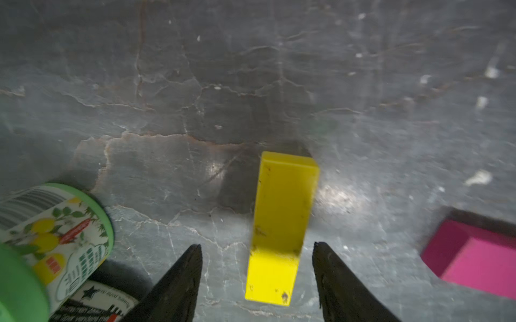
vertical distance from gripper axis to the yellow block at pixel x=289, y=173 (gripper frame)?
Up 4.2 centimetres.
Identify whether the short pink block at pixel x=470, y=255 is left or right of the gripper in the image.
Right.
How far left/right must the TCP travel to sit in line with the yellow block at pixel x=289, y=173?
Right 1.5 centimetres.
Robot, how far forward along the tool axis is the yellow block at pixel x=289, y=173 from your fingertips?
1.1 centimetres.
